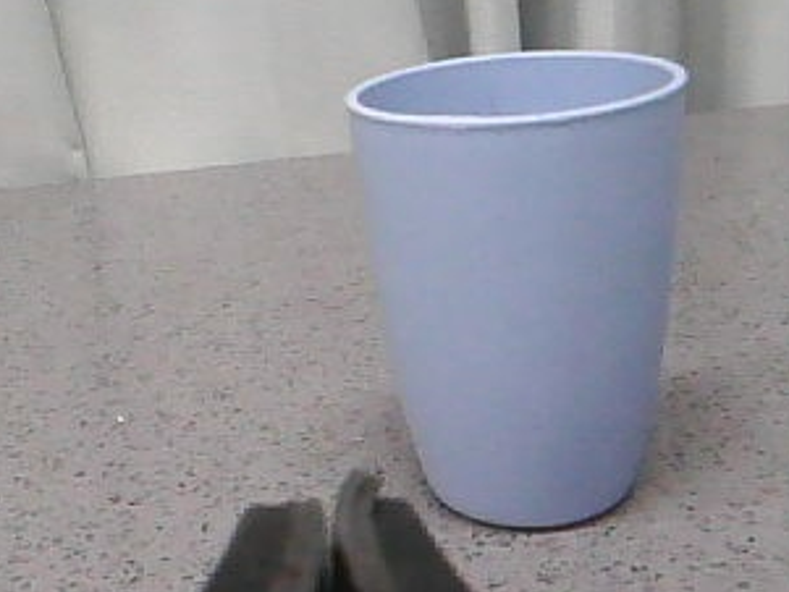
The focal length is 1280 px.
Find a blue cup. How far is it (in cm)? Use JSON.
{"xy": [517, 174], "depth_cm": 26.7}
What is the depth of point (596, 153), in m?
0.267
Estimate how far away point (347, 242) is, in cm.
54.3
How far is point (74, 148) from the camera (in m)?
0.683
